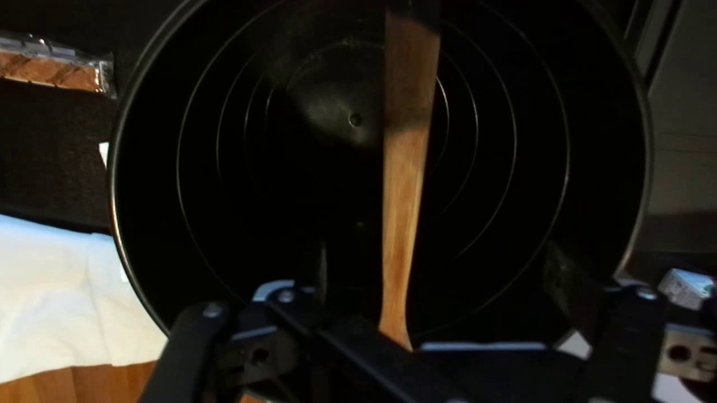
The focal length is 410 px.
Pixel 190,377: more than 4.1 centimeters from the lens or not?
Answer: yes
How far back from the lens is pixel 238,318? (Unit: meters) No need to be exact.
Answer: 0.11 meters
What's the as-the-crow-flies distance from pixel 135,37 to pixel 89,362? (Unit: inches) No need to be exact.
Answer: 16 inches
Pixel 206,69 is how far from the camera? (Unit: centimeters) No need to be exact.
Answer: 23 centimeters
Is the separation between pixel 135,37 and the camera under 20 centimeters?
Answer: no
